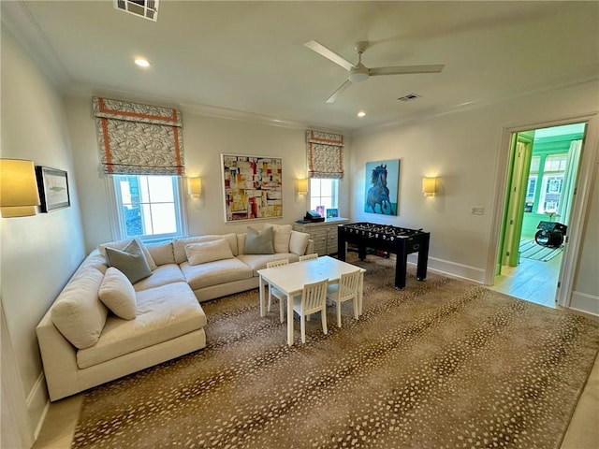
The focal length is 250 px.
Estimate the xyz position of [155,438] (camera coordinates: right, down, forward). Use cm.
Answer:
(-93, 138, 159)

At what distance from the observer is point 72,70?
2.76 meters

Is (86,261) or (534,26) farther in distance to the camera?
(86,261)

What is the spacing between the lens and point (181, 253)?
382 cm

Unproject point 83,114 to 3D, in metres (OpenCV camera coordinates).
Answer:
(-2.86, -1.46, 3.27)

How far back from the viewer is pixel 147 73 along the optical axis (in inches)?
112

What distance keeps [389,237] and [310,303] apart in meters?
1.93

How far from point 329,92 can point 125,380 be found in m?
3.93

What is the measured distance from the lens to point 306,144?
5.20 meters

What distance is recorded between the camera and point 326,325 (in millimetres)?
2686

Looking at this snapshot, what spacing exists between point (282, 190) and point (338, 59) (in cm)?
306

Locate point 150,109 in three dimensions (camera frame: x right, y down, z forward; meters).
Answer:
(-2.17, -1.67, 3.58)

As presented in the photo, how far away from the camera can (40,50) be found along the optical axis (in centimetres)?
231

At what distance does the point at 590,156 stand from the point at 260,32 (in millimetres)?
3915

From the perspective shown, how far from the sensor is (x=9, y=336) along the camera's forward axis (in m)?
1.47

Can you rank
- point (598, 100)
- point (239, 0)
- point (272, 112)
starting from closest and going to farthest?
point (239, 0), point (598, 100), point (272, 112)

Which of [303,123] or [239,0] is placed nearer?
[239,0]

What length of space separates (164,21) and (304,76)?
1506 mm

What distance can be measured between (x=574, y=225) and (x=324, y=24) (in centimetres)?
377

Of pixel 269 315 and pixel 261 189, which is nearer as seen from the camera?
pixel 269 315

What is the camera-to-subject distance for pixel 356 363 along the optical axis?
222 centimetres

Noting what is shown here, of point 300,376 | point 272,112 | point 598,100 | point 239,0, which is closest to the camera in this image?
point 239,0

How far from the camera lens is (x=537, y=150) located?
6734mm
